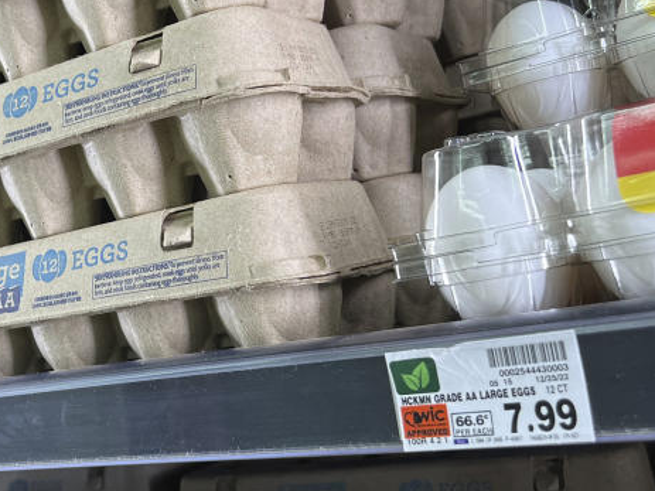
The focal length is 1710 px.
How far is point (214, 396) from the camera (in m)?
0.71
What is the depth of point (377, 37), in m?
0.88
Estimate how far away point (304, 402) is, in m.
0.69
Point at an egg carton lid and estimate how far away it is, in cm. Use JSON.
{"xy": [71, 118], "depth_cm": 81.7}
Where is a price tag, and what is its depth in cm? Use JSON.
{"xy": [493, 394], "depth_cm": 63.9}
